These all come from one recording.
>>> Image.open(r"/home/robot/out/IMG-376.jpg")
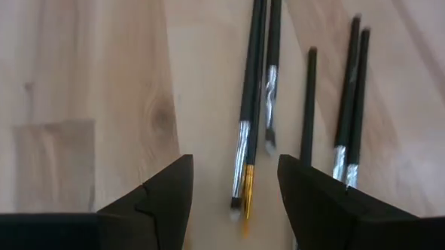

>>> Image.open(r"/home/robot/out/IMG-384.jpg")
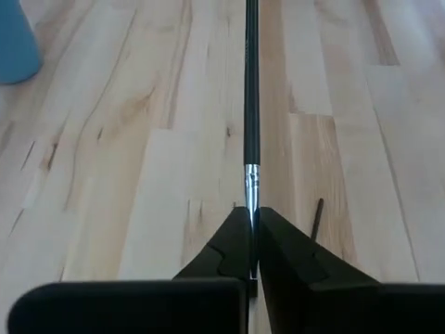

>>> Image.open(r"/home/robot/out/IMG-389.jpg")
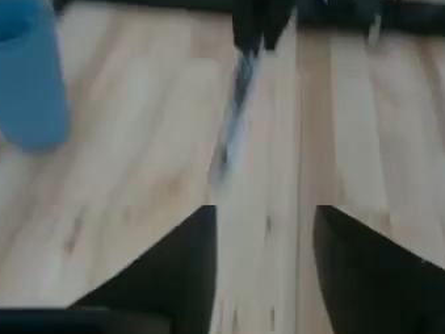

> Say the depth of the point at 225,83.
47.4 cm
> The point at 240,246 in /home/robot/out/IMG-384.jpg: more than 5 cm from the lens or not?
Yes
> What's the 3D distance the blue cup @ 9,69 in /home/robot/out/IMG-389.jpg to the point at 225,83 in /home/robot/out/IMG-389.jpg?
22.6 cm
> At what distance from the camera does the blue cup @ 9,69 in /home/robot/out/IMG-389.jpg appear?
31.8 cm
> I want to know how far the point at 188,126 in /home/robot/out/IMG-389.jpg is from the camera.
42.7 cm
